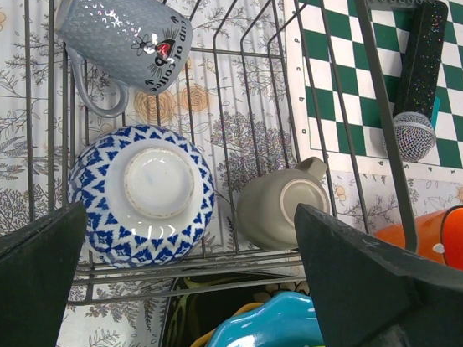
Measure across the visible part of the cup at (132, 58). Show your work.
Physical size ≈ 9.0 cm
Edge pixels: (54, 29), (176, 75)
Size in pixels = sqrt((176 - 54)^2 + (75 - 29)^2) = 130 px
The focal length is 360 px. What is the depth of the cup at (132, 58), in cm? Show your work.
Depth = focal length * physical size / size in pixels = 360 * 9.0 / 130 = 24.9 cm
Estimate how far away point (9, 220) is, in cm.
27.9
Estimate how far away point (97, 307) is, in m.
0.283
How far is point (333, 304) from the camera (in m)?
0.108
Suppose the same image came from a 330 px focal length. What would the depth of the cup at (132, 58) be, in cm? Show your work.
Depth = focal length * physical size / size in pixels = 330 * 9.0 / 130 = 22.8 cm
